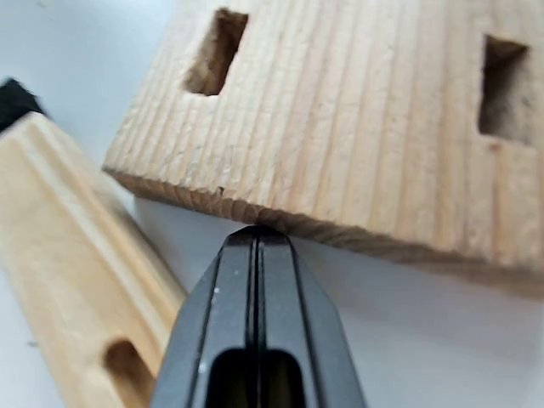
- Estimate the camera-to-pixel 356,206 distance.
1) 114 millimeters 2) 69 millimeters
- 2)
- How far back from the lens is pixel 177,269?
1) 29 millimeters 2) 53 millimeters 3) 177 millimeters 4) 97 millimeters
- 4)
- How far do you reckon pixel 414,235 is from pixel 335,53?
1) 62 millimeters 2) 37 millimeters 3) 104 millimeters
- 1)
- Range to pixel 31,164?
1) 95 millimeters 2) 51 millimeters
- 1)
